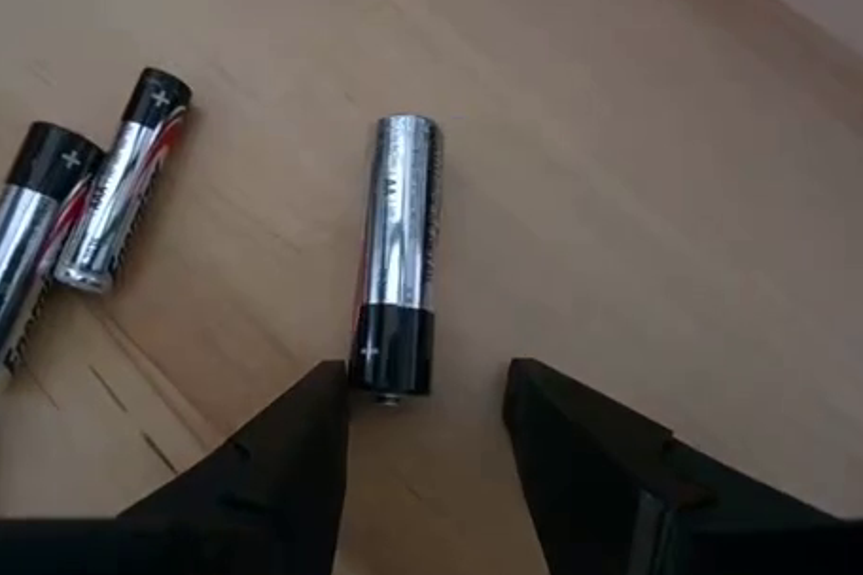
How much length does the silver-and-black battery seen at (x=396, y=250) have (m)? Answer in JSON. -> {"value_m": 0.051}
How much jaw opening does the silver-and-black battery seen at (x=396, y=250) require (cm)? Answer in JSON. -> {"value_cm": 1.1}
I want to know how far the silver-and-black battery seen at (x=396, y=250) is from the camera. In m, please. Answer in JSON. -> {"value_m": 0.105}
